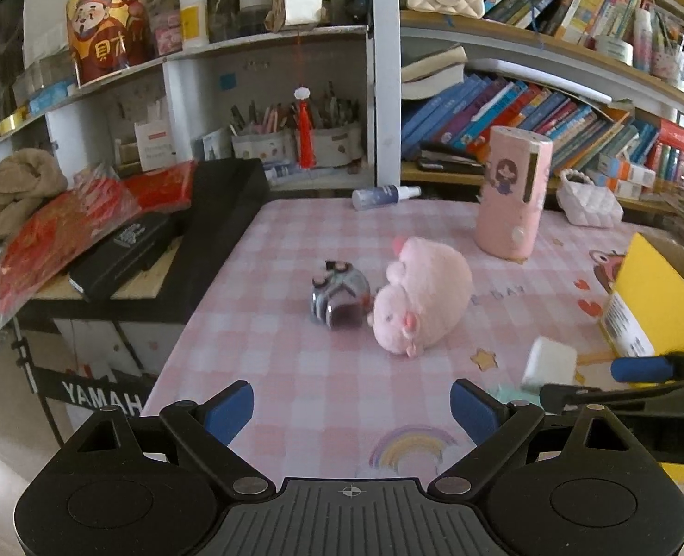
1. What's the depth of the spot at pixel (477,189) in this frame (mm)? Number only.
597
2. Please tell me the depth of the spot at pixel (451,308) as seen from the camera. Report lengths in mm. Number only.
283
3. What depth does the camera see the spot at pixel (612,310) at (mm)? Number only.
281
